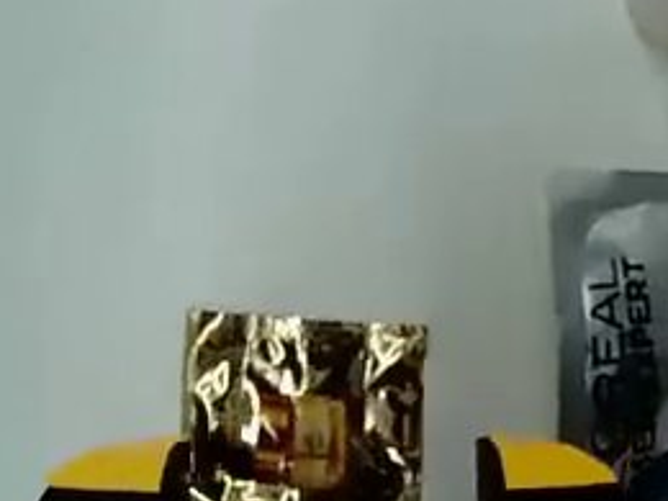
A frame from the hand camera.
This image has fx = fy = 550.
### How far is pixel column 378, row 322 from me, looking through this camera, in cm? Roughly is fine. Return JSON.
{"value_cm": 14}

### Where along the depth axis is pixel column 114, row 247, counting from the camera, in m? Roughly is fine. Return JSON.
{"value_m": 0.14}

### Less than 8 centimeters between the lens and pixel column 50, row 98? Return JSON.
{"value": false}

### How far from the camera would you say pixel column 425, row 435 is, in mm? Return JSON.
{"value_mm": 132}

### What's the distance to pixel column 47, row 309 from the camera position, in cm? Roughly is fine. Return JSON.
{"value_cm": 14}

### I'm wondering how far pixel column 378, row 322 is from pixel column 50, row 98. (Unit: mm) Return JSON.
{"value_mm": 124}

